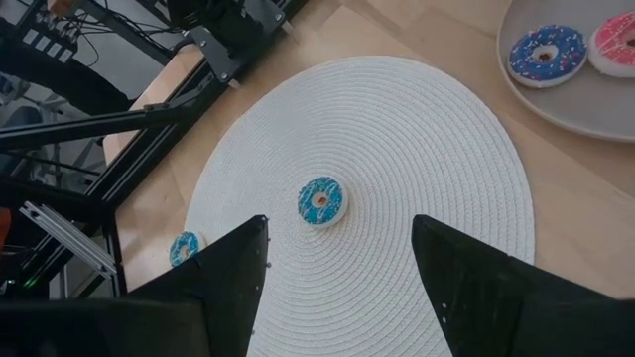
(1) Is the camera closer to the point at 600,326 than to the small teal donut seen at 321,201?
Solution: Yes
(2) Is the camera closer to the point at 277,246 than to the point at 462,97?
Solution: No
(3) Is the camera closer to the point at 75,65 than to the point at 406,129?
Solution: No
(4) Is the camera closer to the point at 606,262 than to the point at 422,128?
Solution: Yes
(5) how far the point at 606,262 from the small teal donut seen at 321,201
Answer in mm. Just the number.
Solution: 205
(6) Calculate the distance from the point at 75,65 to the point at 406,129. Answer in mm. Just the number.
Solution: 1969
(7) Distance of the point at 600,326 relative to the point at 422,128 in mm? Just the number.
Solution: 260
